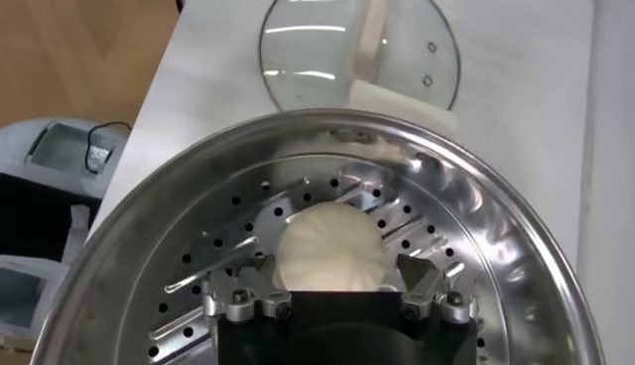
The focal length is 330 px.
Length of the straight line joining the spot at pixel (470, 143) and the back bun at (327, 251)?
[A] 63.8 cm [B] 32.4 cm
[B] 32.4 cm
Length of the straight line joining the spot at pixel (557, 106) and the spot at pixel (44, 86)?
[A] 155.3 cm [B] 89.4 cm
[A] 155.3 cm
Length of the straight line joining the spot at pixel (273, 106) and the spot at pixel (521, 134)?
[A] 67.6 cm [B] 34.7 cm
[B] 34.7 cm
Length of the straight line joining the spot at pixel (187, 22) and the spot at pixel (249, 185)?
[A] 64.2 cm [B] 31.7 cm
[B] 31.7 cm
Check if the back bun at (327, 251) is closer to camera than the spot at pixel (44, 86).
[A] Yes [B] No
[A] Yes
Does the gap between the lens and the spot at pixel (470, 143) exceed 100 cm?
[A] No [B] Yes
[A] No
